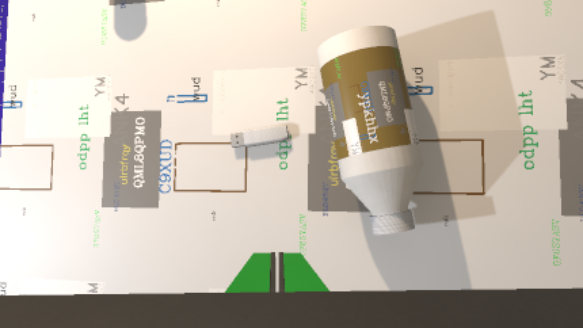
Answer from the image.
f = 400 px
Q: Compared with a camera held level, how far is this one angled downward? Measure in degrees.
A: 80 degrees
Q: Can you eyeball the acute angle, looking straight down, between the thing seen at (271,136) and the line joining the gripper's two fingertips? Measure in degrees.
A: 7 degrees
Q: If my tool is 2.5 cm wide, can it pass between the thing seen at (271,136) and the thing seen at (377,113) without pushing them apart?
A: yep
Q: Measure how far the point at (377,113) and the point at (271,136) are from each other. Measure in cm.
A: 9.8 cm
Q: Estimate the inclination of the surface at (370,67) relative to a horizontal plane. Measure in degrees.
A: 10 degrees
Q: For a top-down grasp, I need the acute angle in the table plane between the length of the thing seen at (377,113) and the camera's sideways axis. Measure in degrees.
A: 79 degrees
